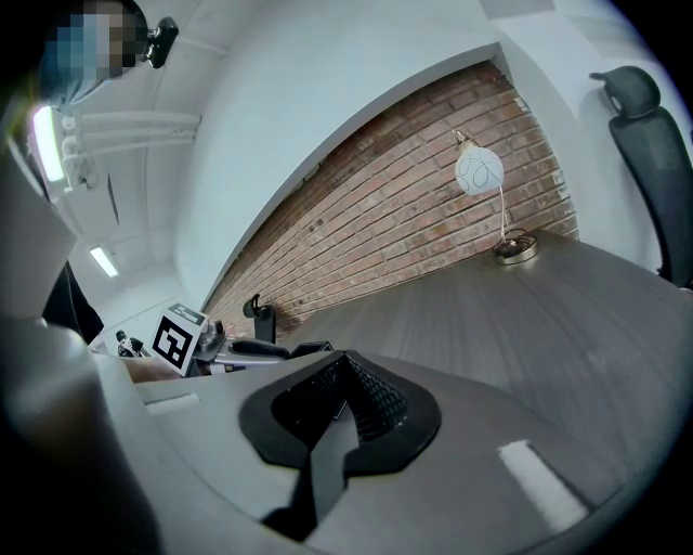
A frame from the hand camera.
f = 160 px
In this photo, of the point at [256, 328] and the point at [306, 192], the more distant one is the point at [256, 328].
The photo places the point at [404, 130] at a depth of 50.3cm.
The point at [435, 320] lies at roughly 35.8cm from the camera.
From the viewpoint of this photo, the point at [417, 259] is 65.6cm away.
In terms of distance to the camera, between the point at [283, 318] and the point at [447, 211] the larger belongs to the point at [283, 318].
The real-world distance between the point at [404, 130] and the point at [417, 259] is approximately 52.7cm.
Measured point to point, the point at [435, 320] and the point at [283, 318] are 122.1cm apart.
